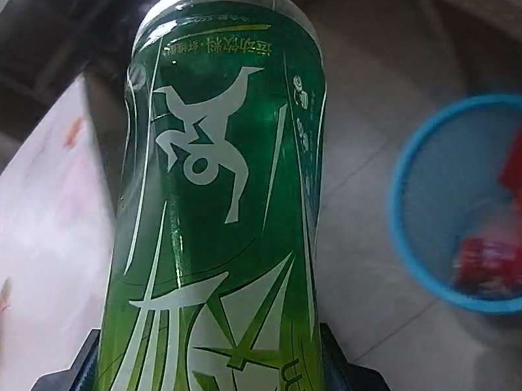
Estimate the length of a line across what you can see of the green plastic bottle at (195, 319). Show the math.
Physical size ≈ 5.4 cm
Edges: (102, 319), (317, 319)
Size in pixels = 317 - 102 = 215 px
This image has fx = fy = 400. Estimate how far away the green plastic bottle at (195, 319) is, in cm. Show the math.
Depth = focal length × physical size / size in pixels = 400 × 5.4 / 215 = 10.0 cm
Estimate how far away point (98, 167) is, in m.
0.368
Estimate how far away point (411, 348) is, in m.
0.534
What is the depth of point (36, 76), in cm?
150.9
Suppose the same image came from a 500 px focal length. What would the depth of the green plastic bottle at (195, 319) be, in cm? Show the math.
Depth = focal length × physical size / size in pixels = 500 × 5.4 / 215 = 12.6 cm
